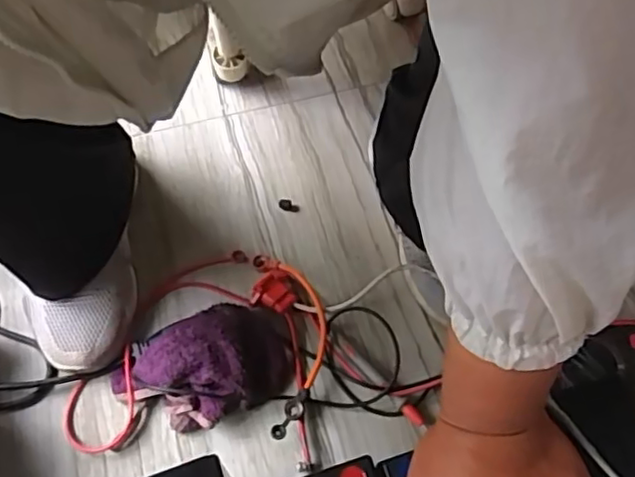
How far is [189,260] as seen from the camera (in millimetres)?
625

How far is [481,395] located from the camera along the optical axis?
30.8cm

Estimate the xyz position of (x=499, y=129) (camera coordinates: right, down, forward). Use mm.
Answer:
(60, -36, 208)

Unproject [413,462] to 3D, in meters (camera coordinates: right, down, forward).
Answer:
(0.051, 0.120, 0.335)

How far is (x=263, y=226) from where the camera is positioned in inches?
25.14

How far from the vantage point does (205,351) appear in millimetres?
518

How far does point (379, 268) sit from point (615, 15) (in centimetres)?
43.9

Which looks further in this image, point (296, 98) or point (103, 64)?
point (296, 98)

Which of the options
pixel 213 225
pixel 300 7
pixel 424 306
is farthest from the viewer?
pixel 213 225

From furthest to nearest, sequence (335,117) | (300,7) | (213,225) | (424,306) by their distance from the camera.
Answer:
(335,117)
(213,225)
(424,306)
(300,7)

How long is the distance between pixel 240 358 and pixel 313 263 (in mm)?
130

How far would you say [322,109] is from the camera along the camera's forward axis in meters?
0.72

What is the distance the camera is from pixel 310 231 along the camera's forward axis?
633 mm

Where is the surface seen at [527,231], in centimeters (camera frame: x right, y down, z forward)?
(7.4, -0.2, 22.1)

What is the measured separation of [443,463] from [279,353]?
261 mm

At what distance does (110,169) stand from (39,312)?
5.37 inches

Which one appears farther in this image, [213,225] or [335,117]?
[335,117]

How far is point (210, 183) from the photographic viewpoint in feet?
2.21

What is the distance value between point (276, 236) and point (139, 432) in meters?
0.22

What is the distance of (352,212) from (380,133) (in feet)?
0.32

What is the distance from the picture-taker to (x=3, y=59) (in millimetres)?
275

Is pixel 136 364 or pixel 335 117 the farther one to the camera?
pixel 335 117

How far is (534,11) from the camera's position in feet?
0.60
